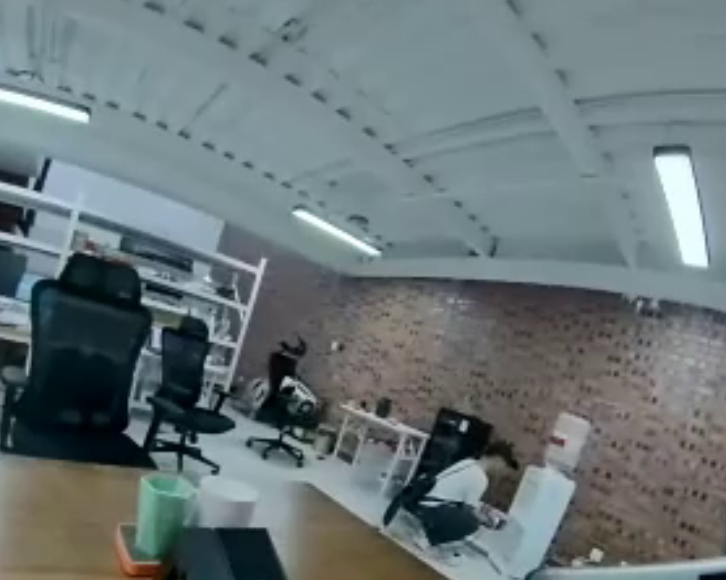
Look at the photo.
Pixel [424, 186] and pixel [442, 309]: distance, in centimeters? Around 126.4 cm, point to point.
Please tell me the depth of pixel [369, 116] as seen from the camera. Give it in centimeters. I'd estimate 286.8 cm.
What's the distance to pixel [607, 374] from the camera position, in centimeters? 291.6 cm or so.
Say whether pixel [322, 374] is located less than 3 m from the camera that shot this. no
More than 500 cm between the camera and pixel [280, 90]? no
